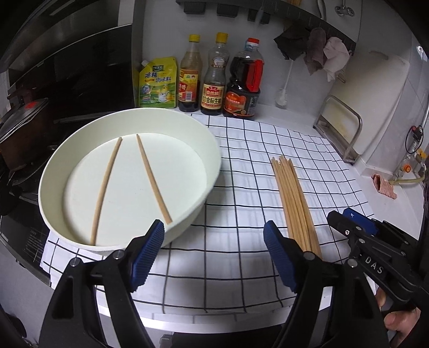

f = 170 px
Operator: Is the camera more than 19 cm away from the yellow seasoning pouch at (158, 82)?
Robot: yep
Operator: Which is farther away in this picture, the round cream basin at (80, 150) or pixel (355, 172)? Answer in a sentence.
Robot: Pixel (355, 172) is more distant.
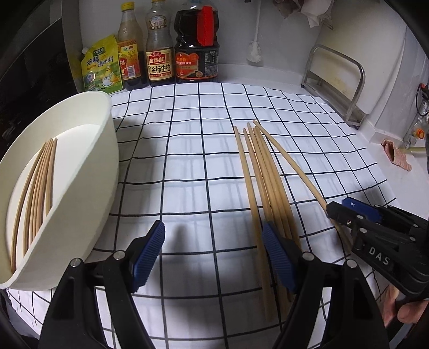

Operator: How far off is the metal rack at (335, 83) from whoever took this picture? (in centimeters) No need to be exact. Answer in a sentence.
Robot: Its depth is about 28 cm.
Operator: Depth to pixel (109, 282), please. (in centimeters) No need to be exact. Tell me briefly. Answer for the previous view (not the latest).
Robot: Looks like 5 cm.
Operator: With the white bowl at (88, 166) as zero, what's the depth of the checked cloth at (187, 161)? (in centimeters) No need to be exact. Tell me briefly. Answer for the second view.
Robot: 11 cm farther.
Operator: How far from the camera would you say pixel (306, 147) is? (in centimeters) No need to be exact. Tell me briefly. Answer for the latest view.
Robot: Approximately 23 cm.
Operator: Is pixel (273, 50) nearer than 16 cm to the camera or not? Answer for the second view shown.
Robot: nope
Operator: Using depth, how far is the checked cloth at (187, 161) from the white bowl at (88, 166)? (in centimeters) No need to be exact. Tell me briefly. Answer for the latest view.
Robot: Straight line: 12 cm.
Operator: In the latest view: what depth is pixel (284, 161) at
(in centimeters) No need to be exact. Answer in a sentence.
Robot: It's roughly 20 cm from the lens.
